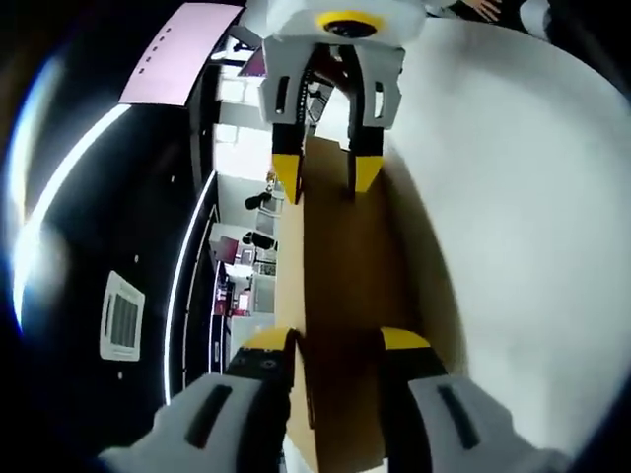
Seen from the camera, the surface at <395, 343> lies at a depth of 91 mm.
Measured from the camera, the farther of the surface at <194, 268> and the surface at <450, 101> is the surface at <194, 268>.
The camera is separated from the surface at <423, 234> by 168 mm.
